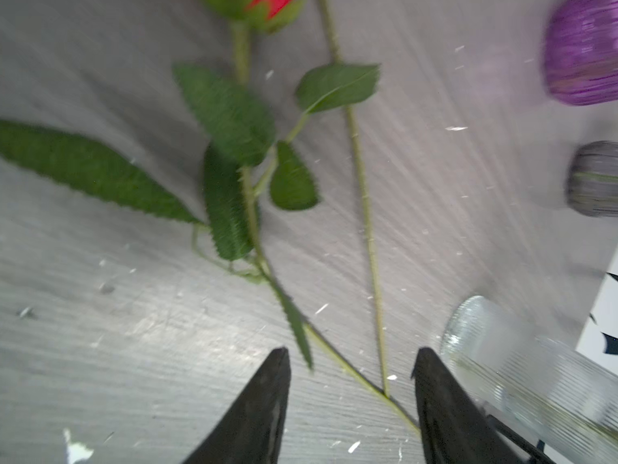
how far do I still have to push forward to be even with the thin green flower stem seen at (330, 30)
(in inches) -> approx. 5 in
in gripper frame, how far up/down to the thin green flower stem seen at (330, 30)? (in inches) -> up 4 in
